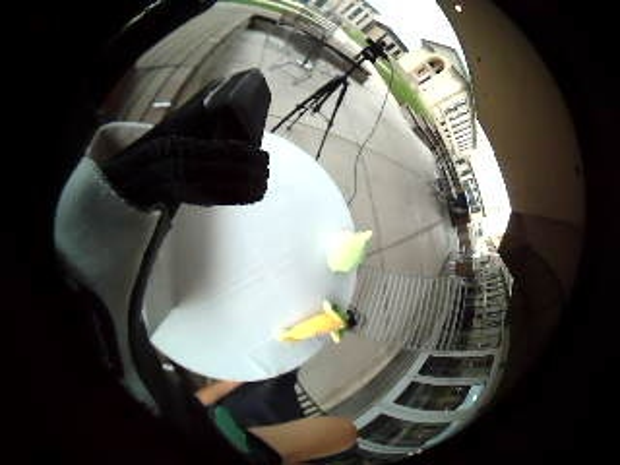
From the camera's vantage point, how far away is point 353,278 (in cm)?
51.6

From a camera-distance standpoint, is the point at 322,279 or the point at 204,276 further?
the point at 322,279

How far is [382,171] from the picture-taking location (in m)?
2.232

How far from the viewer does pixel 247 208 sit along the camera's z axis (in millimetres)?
366

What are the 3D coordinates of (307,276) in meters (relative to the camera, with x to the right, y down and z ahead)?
(-0.023, 0.157, 0.423)

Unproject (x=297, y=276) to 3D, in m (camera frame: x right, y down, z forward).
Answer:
(-0.050, 0.152, 0.408)

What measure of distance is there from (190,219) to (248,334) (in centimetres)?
32.7

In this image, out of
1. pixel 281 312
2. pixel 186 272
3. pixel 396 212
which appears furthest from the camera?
pixel 396 212

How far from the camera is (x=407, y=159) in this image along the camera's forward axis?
2.970 metres

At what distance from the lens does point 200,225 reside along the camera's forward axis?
29.6 centimetres

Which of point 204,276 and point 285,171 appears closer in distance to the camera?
point 204,276

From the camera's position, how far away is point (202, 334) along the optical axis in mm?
243

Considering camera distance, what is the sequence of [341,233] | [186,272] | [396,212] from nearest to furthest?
[186,272] → [341,233] → [396,212]

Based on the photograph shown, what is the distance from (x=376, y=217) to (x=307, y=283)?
1.731 meters

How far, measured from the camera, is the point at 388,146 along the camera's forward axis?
258.6 cm

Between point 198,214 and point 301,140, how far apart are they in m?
1.508

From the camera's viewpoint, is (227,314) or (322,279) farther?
(322,279)

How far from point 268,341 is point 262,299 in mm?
134

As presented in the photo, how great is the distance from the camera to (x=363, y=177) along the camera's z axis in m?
1.937

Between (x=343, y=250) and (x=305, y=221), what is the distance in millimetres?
158

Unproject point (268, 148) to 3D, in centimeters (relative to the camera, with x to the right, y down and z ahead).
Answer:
(-14.8, -24.2, 42.3)

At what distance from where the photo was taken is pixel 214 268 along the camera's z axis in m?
0.299

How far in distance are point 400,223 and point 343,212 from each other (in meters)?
2.070
